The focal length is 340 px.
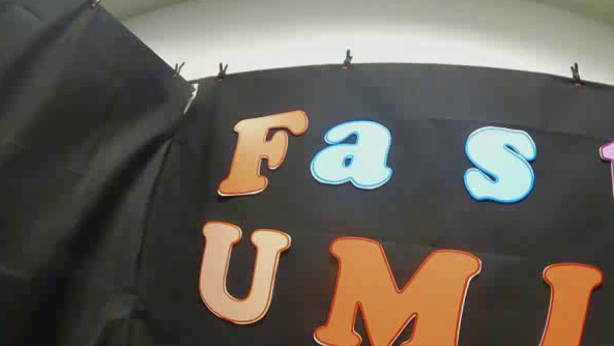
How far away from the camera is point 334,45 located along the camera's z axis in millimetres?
1228

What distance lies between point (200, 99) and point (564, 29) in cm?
147.7

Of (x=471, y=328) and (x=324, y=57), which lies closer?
(x=471, y=328)

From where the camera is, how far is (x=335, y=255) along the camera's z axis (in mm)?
766

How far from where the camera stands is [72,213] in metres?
0.862

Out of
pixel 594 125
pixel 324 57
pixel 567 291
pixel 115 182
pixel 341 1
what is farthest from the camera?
pixel 341 1

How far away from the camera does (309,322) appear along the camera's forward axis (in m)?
0.708

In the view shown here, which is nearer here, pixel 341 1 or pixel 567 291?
pixel 567 291

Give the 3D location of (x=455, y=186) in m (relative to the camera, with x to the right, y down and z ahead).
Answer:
(0.343, 0.030, 0.739)

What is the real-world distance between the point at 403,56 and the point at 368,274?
830 mm

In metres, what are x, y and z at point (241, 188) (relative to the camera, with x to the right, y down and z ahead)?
(-0.192, 0.046, 0.983)

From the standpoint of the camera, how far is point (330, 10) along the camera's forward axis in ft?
4.541

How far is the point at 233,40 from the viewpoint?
1513 millimetres

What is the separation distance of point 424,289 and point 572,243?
363 mm

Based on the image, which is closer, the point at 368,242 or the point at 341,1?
the point at 368,242

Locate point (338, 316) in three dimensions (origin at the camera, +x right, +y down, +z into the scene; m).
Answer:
(0.062, 0.363, 0.689)

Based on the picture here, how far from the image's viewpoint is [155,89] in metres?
1.211

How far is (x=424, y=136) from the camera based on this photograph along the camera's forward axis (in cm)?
84.1

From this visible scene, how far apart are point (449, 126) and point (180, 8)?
2282 millimetres

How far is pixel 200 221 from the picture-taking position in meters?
0.985

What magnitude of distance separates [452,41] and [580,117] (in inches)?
21.39

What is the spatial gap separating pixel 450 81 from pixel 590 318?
81.4cm

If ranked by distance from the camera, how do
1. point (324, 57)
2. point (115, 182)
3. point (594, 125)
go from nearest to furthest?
1. point (594, 125)
2. point (115, 182)
3. point (324, 57)
